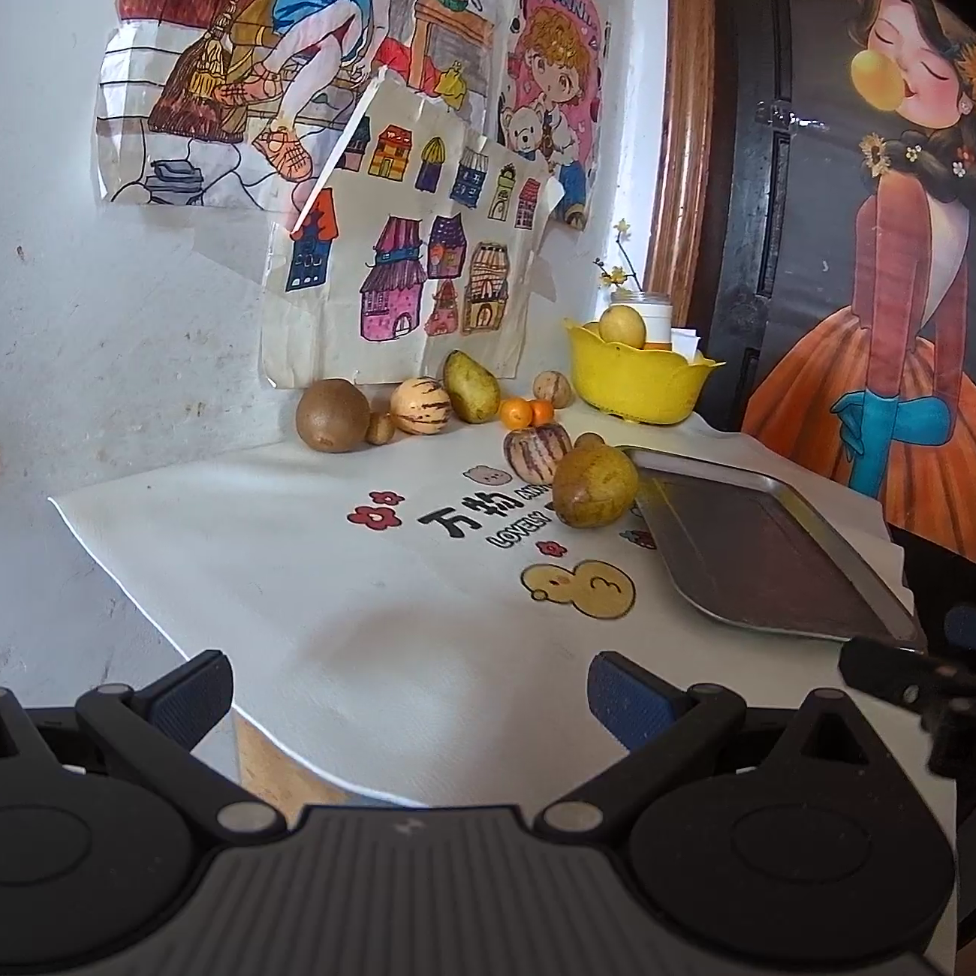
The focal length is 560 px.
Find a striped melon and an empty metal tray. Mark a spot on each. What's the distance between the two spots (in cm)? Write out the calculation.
Striped melon: pixel (420, 406), depth ≈ 45.8 cm
Empty metal tray: pixel (773, 552), depth ≈ 35.5 cm
Offset across the image ≈ 29.1 cm
Depth offset = 45.8 − 35.5 = 10.3 cm
Distance = √(offset across the image² + depth offset²) = √(29.1² + 10.3²) = 30.9 cm
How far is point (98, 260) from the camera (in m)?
0.260
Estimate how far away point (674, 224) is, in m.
0.645
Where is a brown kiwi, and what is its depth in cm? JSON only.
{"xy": [332, 425], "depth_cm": 39.5}
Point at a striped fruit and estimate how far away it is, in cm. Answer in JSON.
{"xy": [537, 453], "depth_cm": 38.6}
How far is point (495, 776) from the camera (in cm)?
16.9
